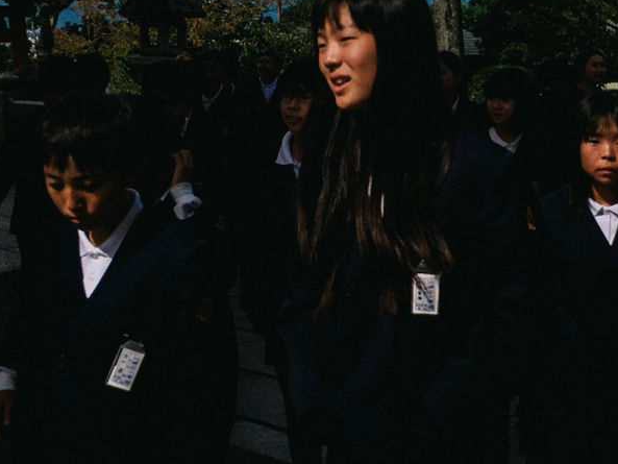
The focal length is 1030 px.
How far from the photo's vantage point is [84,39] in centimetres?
2708

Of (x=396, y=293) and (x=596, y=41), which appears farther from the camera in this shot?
(x=596, y=41)

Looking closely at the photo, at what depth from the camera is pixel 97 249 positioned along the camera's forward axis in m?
2.30

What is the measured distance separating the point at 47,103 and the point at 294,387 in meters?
3.54

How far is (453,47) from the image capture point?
15.9m

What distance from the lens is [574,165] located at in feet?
9.94

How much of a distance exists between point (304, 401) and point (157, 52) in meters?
12.5

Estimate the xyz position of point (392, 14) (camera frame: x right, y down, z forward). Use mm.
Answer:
(157, -415, 1934)

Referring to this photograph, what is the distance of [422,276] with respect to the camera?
195cm

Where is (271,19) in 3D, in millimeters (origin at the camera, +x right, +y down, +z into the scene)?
(-1149, -6496, 31434)

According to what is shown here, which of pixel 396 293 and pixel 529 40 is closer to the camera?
pixel 396 293

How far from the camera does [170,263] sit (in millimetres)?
2241

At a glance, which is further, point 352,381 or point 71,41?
point 71,41

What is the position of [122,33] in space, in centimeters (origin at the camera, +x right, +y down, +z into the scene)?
(-464, -498, 2627)

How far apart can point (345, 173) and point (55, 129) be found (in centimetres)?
65

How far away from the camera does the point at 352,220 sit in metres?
2.02

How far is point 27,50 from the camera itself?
80.0 ft

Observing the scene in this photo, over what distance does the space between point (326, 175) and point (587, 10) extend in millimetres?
21343

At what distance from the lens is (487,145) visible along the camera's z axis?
2003 millimetres

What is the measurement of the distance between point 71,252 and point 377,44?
829mm

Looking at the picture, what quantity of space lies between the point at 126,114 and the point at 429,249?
789mm
